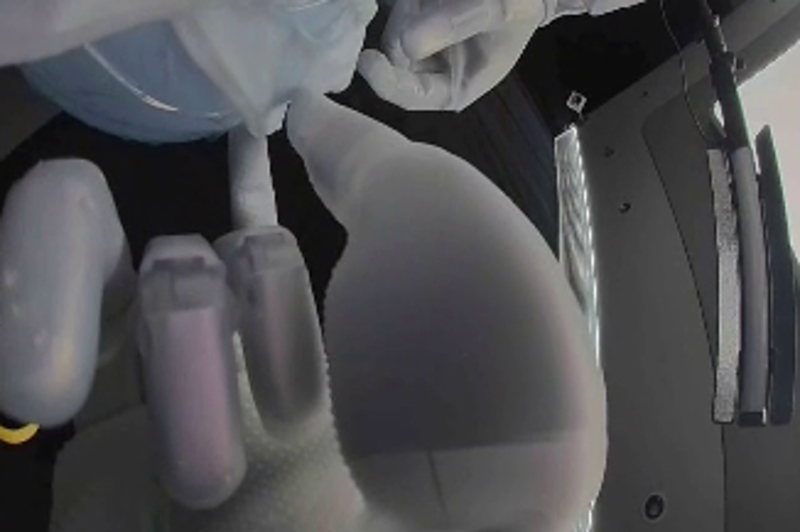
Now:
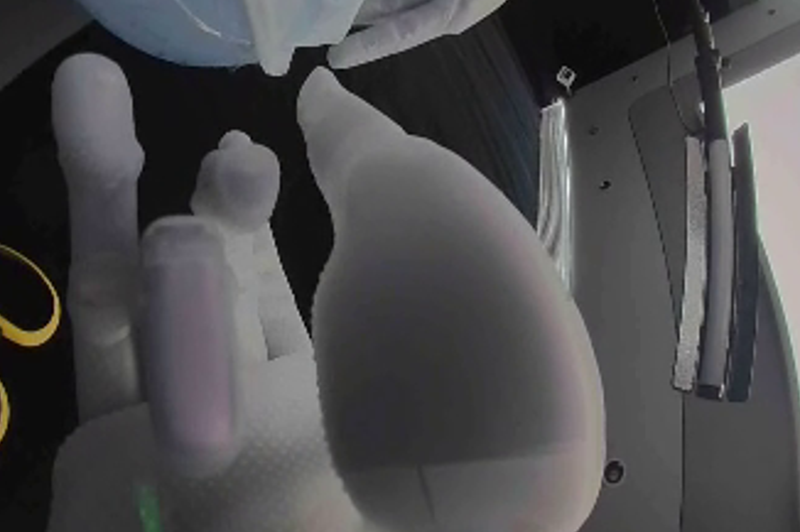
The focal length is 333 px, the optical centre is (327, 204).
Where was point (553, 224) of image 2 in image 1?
[574, 251]
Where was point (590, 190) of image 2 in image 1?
[610, 214]
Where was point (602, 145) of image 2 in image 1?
[618, 166]
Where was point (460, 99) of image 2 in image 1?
[472, 140]
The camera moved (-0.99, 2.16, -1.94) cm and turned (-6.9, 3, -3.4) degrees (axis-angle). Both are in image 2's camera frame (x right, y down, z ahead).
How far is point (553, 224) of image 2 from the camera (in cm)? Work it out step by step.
Match in image 1: (574, 251)
Lens distortion: too large to triangulate
Depth: about 179.3 cm
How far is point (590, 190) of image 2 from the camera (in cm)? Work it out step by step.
Match in image 1: (610, 214)
Lens distortion: too large to triangulate
Depth: about 170.8 cm
